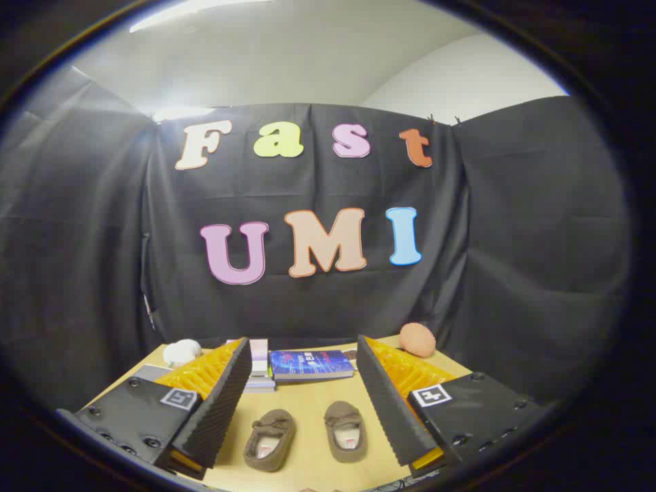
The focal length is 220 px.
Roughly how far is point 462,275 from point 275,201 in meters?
1.069

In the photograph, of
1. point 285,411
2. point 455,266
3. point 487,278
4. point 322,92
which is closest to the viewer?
point 285,411

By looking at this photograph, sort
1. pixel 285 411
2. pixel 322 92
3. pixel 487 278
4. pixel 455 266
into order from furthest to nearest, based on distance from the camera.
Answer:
pixel 322 92
pixel 455 266
pixel 487 278
pixel 285 411

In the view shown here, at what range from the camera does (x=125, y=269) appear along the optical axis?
691 millimetres

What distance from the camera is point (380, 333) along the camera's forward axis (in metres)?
1.032

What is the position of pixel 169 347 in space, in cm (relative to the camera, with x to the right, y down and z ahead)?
(-56.1, 41.5, 57.0)

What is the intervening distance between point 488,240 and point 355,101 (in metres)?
2.692

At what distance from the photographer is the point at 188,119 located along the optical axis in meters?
0.908

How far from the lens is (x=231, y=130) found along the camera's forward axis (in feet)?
3.155

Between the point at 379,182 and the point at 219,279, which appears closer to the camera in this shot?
the point at 219,279

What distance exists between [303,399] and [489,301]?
981mm

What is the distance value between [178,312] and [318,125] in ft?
4.342

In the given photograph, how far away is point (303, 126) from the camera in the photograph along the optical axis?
1.033m

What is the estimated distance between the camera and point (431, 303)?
1.079m

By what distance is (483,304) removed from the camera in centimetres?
91.0

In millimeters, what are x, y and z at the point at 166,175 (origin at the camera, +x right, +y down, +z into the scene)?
(-815, -432, 875)

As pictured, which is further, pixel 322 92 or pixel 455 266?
pixel 322 92

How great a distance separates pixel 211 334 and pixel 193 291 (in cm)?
26.0

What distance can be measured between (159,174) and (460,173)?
1.693 metres

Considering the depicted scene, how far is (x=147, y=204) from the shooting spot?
2.771 ft

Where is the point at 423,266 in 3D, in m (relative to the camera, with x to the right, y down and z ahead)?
(0.499, 0.115, 1.093)

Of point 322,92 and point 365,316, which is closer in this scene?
point 365,316

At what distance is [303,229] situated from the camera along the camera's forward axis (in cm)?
100.3
